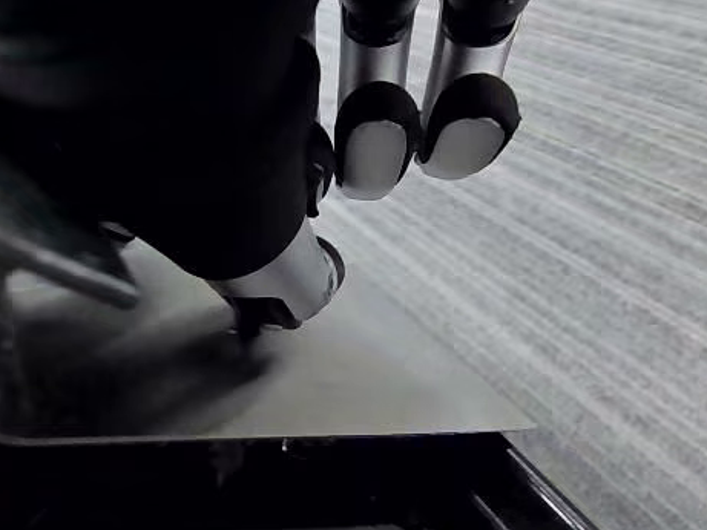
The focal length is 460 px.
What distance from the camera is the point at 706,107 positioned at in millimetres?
151

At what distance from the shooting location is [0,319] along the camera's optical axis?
74 millimetres

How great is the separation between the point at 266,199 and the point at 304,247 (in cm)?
2.7

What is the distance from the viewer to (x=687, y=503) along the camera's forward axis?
0.140 meters

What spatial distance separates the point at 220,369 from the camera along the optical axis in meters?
0.089

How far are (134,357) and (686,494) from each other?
0.153 meters

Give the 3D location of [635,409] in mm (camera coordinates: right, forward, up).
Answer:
(86, 153, -45)

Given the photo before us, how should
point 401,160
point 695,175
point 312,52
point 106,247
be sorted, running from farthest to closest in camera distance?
point 695,175 > point 401,160 > point 312,52 > point 106,247

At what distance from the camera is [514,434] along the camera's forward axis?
0.175 m

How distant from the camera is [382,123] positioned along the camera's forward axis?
0.119m

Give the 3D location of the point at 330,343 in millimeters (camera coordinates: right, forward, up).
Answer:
(-6, 114, -19)

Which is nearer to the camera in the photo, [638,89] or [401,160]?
[401,160]

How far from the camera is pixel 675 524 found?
0.141 m

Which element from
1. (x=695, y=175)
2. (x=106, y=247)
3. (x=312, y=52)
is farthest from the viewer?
(x=695, y=175)

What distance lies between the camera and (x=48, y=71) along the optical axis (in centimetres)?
3.9

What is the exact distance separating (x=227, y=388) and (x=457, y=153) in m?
0.076

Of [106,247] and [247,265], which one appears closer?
[106,247]

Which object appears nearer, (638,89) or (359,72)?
(359,72)

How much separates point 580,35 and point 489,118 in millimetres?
103

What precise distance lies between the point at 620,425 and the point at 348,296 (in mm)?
93

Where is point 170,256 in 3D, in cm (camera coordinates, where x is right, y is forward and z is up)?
(-3.0, 7.3, 0.1)

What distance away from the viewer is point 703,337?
0.145 meters

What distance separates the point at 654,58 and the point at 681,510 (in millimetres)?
138
